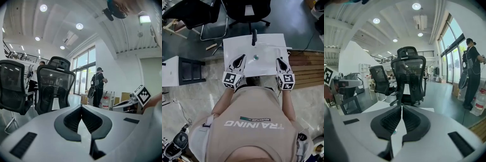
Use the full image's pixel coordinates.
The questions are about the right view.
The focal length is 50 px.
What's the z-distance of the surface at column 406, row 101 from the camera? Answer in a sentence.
The distance from the camera to the surface at column 406, row 101 is 0.714 m.
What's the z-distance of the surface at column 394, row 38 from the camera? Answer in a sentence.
The distance from the camera to the surface at column 394, row 38 is 4.725 m.
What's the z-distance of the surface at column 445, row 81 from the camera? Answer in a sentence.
The distance from the camera to the surface at column 445, row 81 is 3.471 m.
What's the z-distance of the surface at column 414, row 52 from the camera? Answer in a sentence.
The distance from the camera to the surface at column 414, row 52 is 0.606 m.
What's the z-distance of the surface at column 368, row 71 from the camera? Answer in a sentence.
The distance from the camera to the surface at column 368, row 71 is 3.369 m.
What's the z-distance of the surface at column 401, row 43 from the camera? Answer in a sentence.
The distance from the camera to the surface at column 401, row 43 is 5.137 m.
